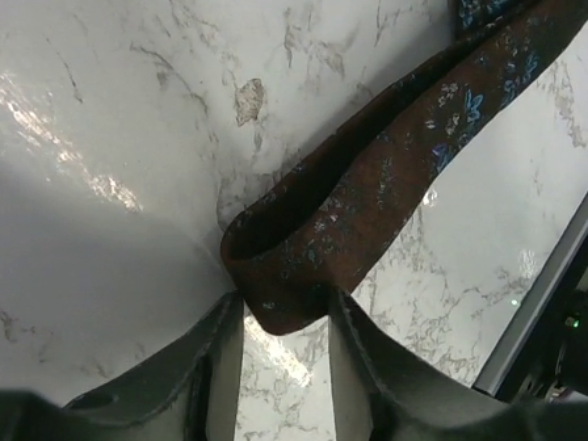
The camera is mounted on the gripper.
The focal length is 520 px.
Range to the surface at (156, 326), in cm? It's 13.6 cm away.
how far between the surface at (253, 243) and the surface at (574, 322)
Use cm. I'd say 27.8 cm.
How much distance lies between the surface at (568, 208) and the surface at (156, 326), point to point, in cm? They're about 28.6 cm apart.
